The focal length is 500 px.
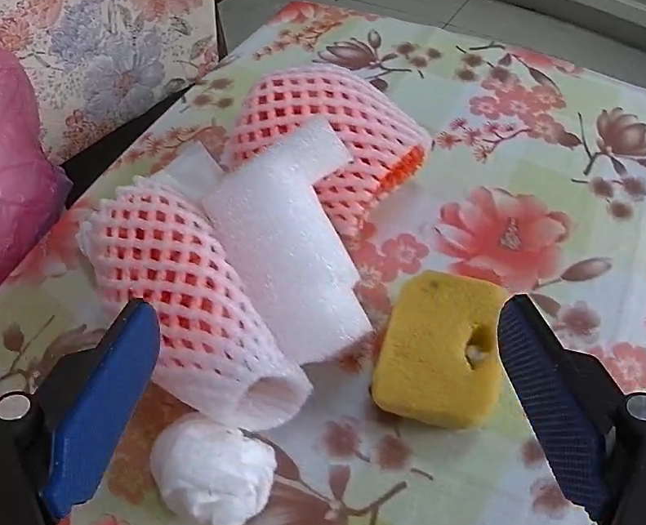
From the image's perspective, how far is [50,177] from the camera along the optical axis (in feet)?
1.080

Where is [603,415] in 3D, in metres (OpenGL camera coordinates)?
(0.046, -0.027, -0.072)

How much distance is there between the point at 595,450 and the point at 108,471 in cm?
21.8

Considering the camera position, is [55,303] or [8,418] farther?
[55,303]

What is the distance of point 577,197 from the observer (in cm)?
27.7

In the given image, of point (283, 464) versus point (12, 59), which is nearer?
point (283, 464)

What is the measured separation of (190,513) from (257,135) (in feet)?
0.586

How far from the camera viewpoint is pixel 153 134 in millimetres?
337

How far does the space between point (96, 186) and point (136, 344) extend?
249mm

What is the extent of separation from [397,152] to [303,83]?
0.061 meters

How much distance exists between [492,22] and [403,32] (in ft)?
4.218

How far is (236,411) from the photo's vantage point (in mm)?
182

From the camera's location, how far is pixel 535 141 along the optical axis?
30.4 cm

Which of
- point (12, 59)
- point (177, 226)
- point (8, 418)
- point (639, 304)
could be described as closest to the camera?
point (8, 418)

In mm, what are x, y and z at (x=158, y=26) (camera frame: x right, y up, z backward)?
(-214, 295, -570)

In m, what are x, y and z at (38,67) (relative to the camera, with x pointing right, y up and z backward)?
(-0.306, 0.195, -0.446)

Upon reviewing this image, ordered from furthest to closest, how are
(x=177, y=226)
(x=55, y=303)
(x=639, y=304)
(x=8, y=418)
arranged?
(x=55, y=303) > (x=639, y=304) > (x=177, y=226) > (x=8, y=418)

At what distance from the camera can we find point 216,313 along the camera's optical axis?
182 mm

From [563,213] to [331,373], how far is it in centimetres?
16.1

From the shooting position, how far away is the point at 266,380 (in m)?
0.188

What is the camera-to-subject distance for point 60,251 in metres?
0.288

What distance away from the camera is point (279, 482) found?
0.209 metres

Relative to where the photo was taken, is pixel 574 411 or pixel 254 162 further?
pixel 254 162
